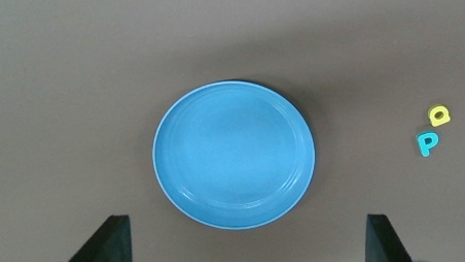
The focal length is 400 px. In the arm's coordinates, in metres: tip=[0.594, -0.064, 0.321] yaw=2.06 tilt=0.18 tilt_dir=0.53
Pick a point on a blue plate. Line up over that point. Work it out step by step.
Blue plate: pixel (234, 148)
Spot straight below the gripper: (263, 51)
Error right in the image ≈ -0.041 m
Error up in the image ≈ -0.121 m
Image right, in the arm's axes = (cos(yaw), sin(yaw)) = (cos(2.06), sin(2.06)) = (-0.470, 0.883)
Image up, in the arm's axes = (-sin(yaw), cos(yaw)) = (-0.883, -0.470)
Move = error right × image right + error up × image up = -0.041 × (-0.470, 0.883) + (-0.121) × (-0.883, -0.470) = (0.126, 0.021) m
Target = tip + move = (0.594, -0.064) + (0.126, 0.021) = (0.720, -0.043) m
Distance to move = √(0.126² + 0.021²) = 0.128 m
Lined up already (within 0.02 m)? 0.128 ≥ 0.02, so no
